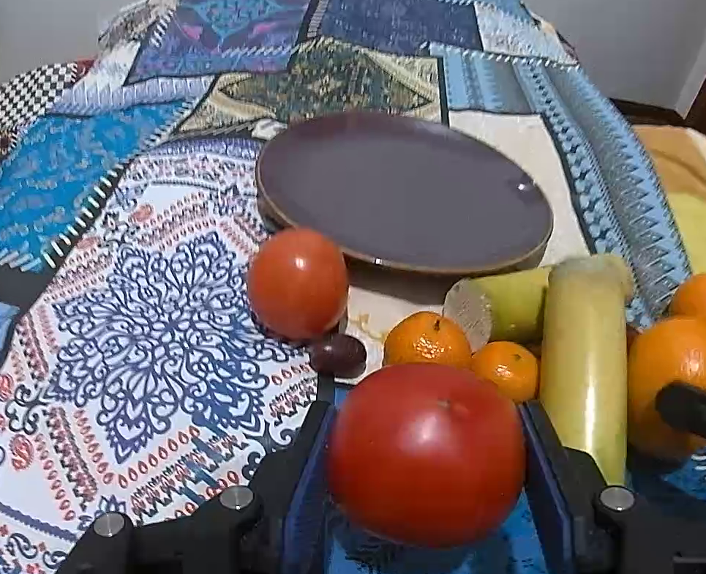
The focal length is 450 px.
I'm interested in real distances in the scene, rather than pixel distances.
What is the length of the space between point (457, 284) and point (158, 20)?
1.667ft

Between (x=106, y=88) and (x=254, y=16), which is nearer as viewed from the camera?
(x=106, y=88)

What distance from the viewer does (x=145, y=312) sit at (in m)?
0.210

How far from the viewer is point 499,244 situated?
0.253 metres

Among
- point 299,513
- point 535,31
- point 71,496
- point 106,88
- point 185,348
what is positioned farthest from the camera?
point 535,31

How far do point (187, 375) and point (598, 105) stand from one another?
0.440 metres

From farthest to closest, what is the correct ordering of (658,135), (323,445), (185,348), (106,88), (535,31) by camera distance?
(535,31) → (106,88) → (658,135) → (185,348) → (323,445)

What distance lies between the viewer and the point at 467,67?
44.4 centimetres

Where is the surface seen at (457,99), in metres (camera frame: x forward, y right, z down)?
(0.405, 0.097, -0.185)

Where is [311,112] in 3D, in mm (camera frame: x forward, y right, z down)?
(366, -39, -149)

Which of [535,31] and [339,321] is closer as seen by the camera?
[339,321]

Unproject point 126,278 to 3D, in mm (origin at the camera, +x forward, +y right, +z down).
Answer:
(229, -127, -5)

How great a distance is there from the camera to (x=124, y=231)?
25.2 cm

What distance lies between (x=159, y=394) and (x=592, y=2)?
1.903 metres

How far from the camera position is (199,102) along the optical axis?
0.395m

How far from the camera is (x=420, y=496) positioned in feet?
0.279

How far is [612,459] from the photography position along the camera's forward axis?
0.453ft

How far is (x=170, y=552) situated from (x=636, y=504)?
3.36 inches

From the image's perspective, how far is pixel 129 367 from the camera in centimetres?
17.8

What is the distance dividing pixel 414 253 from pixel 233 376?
0.372ft

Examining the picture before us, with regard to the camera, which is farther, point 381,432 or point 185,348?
point 185,348

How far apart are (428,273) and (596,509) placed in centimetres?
16.0

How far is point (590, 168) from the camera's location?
323 mm
